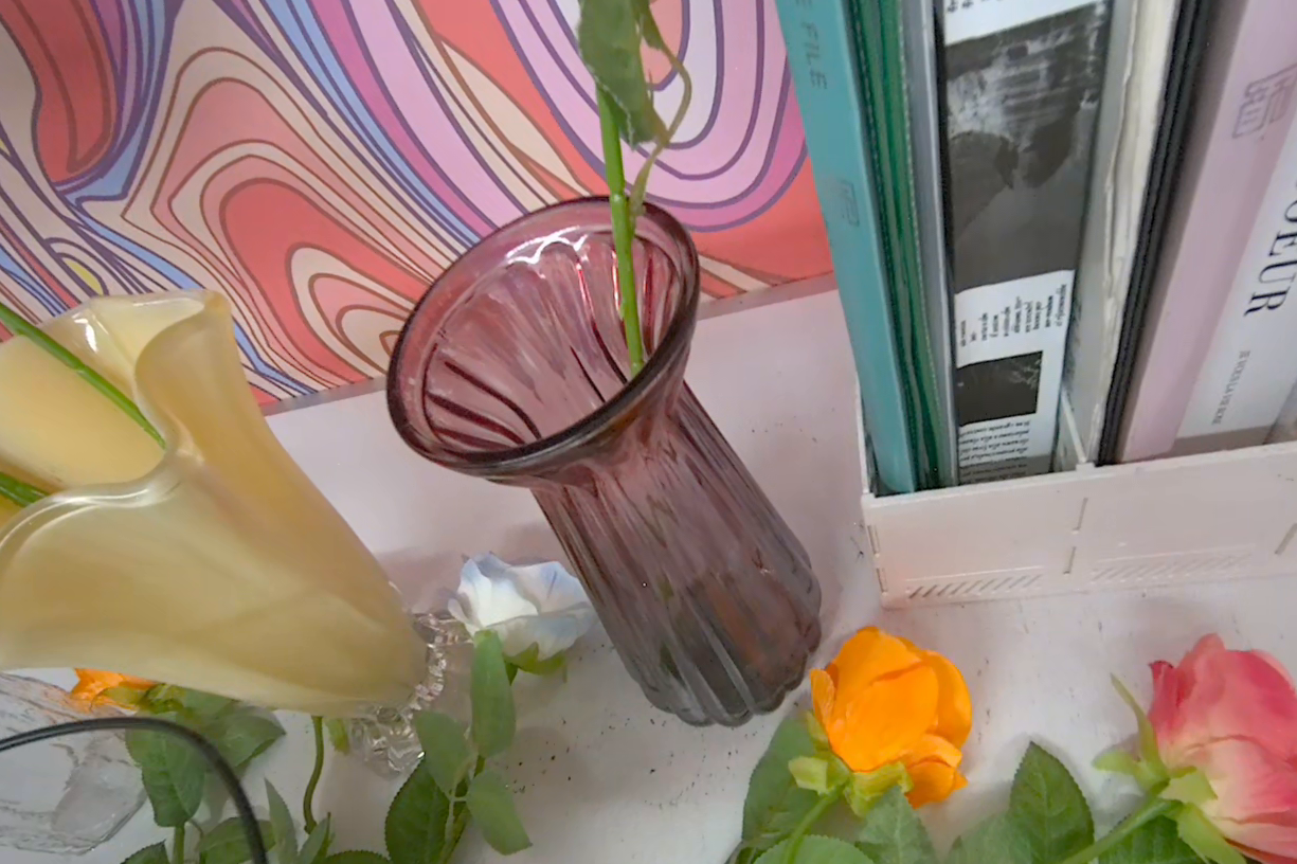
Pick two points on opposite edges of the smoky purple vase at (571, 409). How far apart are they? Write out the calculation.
Physical span ~ 21.2 cm
Edges: (504, 227), (685, 719)
Apparent span = sqrt((685 - 504)**2 + (719 - 227)**2) = 524 px
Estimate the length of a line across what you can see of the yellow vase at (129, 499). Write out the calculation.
Physical span ~ 12.3 cm
Edges: (116, 669), (145, 297)
Apparent span = sqrt((145 - 116)**2 + (669 - 297)**2) = 373 px
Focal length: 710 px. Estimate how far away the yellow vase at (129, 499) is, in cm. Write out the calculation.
Distance from the camera = focal length * physical span / apparent span = 710 * 12.3 / 373 = 23.4 cm
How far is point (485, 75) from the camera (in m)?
0.427
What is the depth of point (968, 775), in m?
0.311
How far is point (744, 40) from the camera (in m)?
0.405
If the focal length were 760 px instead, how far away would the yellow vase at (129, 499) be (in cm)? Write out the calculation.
Distance from the camera = focal length * physical span / apparent span = 760 * 12.3 / 373 = 25.1 cm
